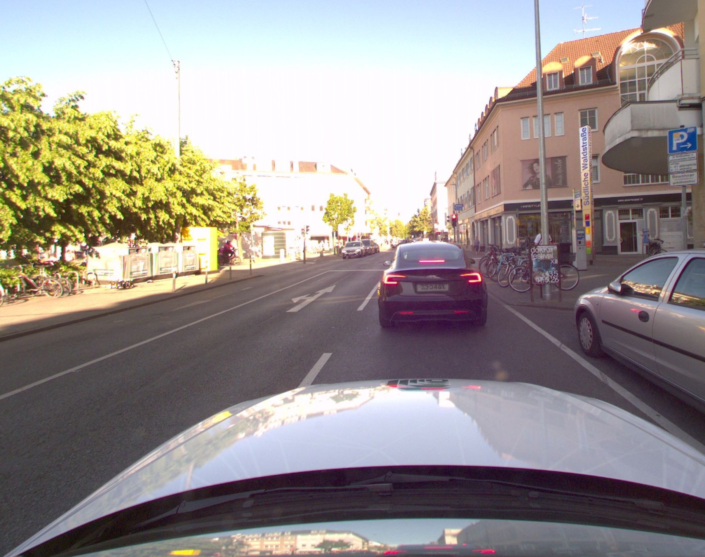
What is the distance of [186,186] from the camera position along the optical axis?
63.4 feet

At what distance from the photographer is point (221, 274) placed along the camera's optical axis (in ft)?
69.3

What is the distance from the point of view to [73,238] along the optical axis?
573 inches

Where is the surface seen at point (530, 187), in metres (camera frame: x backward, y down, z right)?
(-24.40, -6.25, 12.54)

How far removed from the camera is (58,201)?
15126 mm

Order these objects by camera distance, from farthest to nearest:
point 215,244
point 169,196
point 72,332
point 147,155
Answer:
point 215,244 → point 169,196 → point 147,155 → point 72,332

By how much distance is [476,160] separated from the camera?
36.1 metres

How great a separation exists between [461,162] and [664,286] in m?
45.3

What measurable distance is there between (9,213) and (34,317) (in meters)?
4.34

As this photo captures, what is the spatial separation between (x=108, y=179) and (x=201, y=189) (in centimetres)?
570

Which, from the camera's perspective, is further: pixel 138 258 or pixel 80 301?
pixel 138 258

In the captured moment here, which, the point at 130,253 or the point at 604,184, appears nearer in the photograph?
the point at 130,253

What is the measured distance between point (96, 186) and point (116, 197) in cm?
76

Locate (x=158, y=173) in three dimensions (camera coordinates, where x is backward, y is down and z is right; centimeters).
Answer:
(-1756, -461, -824)

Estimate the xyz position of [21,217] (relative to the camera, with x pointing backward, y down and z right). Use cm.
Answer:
(-1346, -198, -1009)

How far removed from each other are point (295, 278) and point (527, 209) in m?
17.2

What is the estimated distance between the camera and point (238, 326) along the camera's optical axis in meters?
7.51

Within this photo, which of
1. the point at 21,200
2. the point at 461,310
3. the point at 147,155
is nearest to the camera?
the point at 461,310

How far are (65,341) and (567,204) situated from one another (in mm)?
25686

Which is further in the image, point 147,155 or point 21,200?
point 147,155

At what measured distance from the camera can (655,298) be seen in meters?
3.05

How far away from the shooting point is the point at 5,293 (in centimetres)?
1195

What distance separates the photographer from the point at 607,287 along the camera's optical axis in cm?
381
